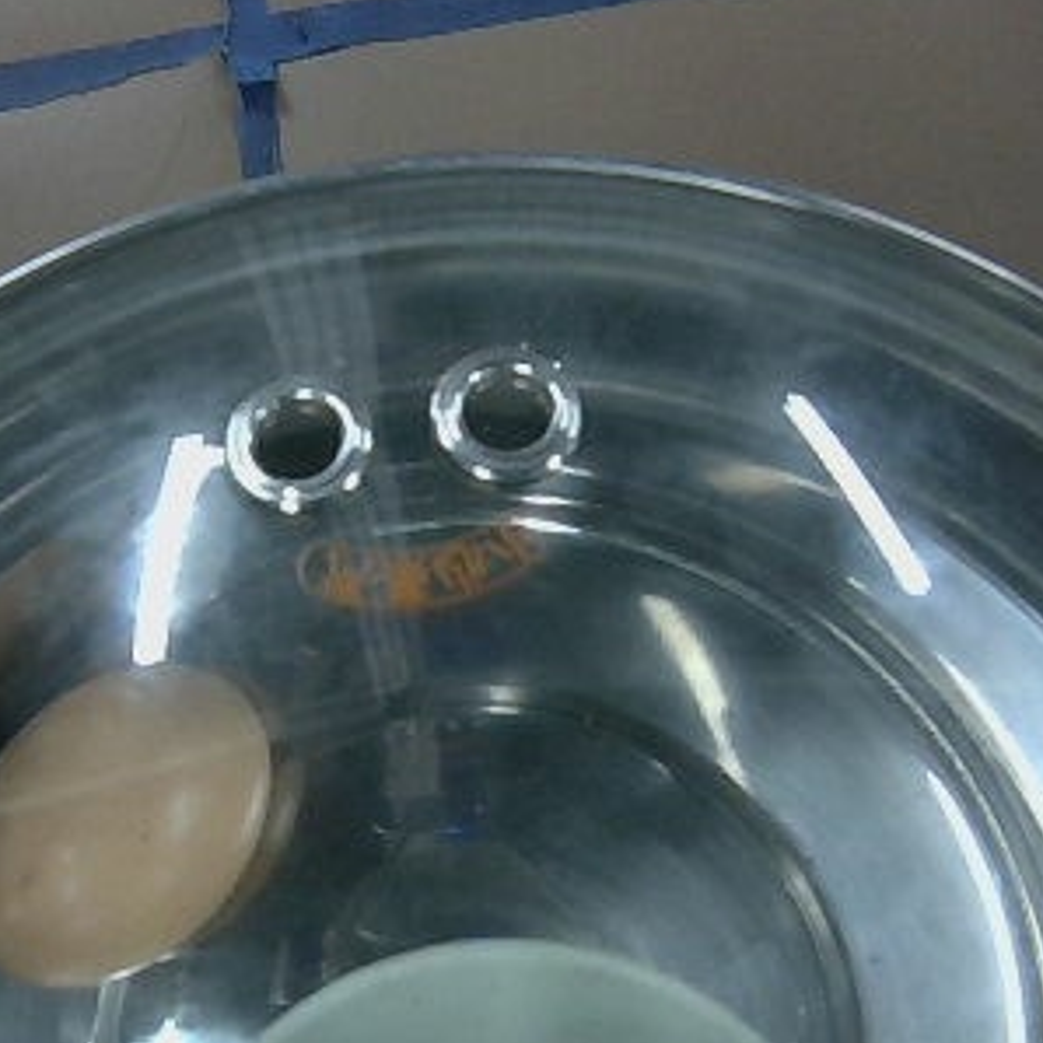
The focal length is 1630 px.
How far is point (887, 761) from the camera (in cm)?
23.4
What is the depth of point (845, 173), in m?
0.325
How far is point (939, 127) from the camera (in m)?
0.325
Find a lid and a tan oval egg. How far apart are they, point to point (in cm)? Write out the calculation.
Lid: at (841, 778), depth ≈ 24.0 cm
Tan oval egg: at (117, 813), depth ≈ 24.7 cm
Difference across the image ≈ 10.8 cm
Depth difference = 24.7 − 24.0 = 0.7 cm
Total distance = √(difference across the image² + depth difference²) = √(10.8² + 0.7²) = 10.8 cm
